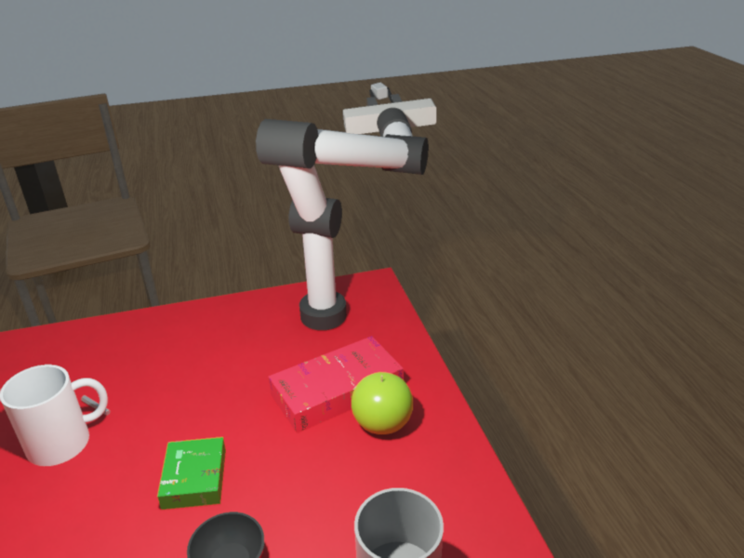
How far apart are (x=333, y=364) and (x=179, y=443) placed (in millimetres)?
239

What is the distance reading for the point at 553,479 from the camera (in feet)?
6.309

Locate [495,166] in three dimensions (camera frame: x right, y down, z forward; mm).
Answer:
(701, -637, 3760)

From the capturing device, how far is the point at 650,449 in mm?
2009

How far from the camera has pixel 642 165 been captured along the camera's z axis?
3.741m

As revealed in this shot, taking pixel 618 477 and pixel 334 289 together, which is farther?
pixel 618 477

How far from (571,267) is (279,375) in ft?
7.115

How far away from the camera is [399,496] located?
0.715 m

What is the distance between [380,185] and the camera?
11.768 ft

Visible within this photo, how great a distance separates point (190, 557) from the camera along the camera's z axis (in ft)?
2.349

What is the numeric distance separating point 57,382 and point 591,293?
7.363ft

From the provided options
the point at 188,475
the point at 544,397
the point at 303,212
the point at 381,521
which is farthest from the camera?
the point at 544,397

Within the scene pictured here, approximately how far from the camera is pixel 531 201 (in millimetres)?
3395

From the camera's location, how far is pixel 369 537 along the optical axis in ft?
2.401

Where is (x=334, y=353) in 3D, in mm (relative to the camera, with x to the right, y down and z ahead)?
(-56, 112, 989)

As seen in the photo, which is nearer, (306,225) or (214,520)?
(214,520)

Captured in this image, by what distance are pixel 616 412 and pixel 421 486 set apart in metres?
1.512
